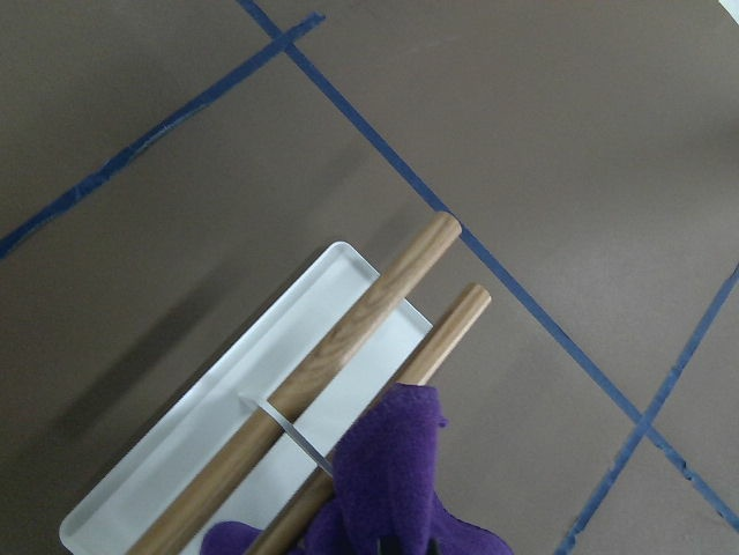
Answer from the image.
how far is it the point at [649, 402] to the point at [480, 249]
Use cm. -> 18.6
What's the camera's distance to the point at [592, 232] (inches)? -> 17.6
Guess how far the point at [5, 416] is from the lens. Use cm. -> 30.8
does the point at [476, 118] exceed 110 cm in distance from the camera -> No.
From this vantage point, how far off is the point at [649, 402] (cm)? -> 43.2
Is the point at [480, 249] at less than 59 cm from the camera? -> Yes.
